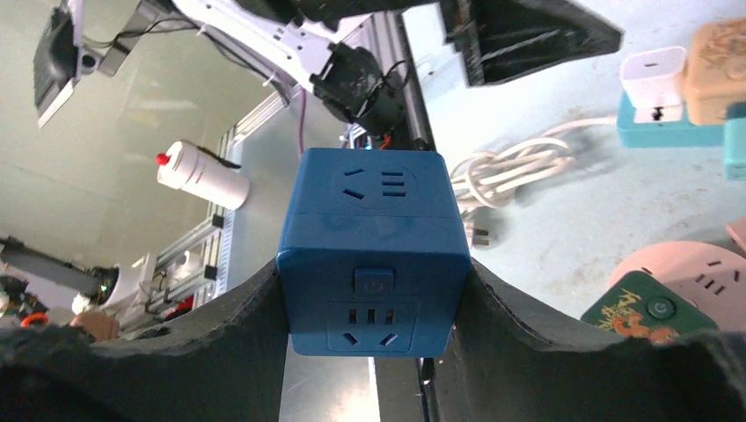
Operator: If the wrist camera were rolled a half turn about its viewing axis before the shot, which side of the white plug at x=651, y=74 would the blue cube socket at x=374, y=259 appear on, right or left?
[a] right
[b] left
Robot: [a] right
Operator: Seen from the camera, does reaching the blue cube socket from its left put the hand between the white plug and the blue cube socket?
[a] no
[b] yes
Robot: [a] no
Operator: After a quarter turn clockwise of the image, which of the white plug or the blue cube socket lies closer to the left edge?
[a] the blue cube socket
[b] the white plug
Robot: [a] the blue cube socket
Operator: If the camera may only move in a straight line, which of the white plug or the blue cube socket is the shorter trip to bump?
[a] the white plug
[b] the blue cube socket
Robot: [b] the blue cube socket
